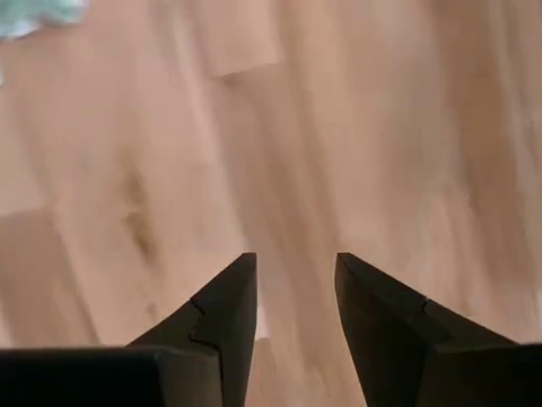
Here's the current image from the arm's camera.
Question: Checking: how far is point column 291, row 347 from my camera right now in inches? Round it.
Answer: Roughly 8 in.

Question: For this image, determine the depth of point column 320, row 285. Measure in inches. Round it.
Answer: Roughly 8 in.

Question: Is point column 355, row 294 in front of point column 349, row 217, as seen from the camera?
Answer: Yes.

Question: Find the depth of point column 282, row 115. Measure in inches. Round it.
Answer: Roughly 8 in.

Question: How far would I have to move to get from point column 291, row 347 to point column 349, row 217 in a straight line in inches? Round it.
Answer: Roughly 3 in.

Question: Quick one: depth of point column 339, row 31 in inches? Round it.
Answer: Roughly 8 in.

